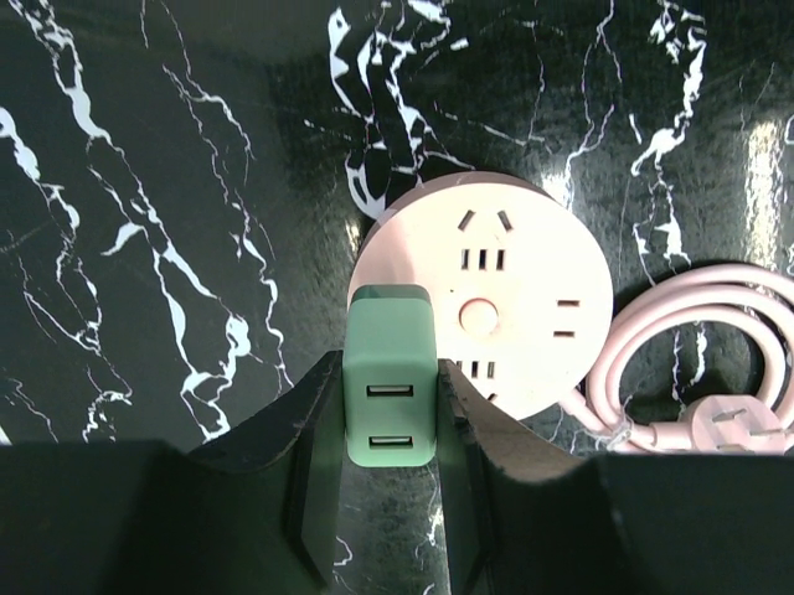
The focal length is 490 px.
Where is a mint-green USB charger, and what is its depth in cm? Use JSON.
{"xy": [390, 360], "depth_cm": 12.4}
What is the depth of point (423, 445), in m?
0.133
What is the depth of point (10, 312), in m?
0.223
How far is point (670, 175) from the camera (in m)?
0.189
